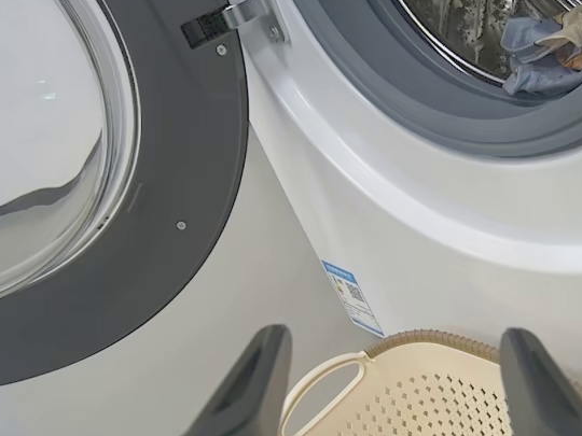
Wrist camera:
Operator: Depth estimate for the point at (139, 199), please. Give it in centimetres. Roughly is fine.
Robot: 46 cm
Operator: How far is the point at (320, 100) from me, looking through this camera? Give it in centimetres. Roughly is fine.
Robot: 46 cm
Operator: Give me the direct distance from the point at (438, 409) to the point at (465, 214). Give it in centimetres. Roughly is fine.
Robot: 20 cm
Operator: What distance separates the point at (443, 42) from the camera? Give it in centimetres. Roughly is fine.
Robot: 41 cm
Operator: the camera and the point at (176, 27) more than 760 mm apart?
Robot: No
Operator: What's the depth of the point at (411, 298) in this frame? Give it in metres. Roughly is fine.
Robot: 0.49 m
